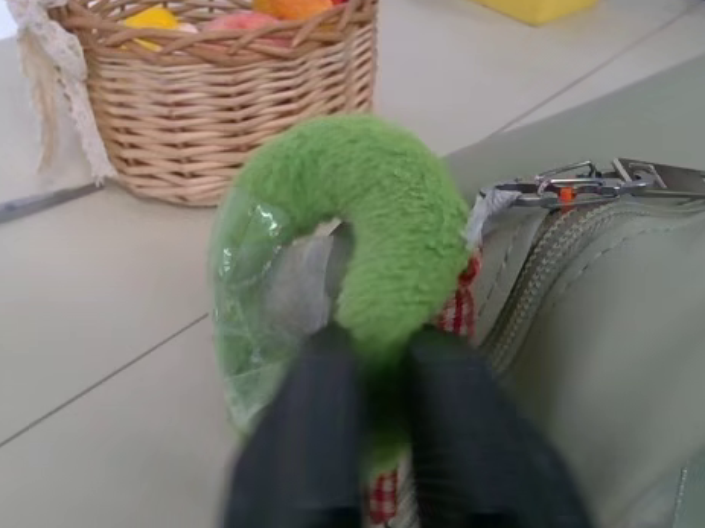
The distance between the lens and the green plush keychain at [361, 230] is 3.9 inches.
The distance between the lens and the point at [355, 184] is 4.0 inches.
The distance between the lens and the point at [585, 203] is 4.5 inches.
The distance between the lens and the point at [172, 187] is 13.4 inches.
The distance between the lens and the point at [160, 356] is 10.8 inches.
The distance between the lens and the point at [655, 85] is 6.3 inches.
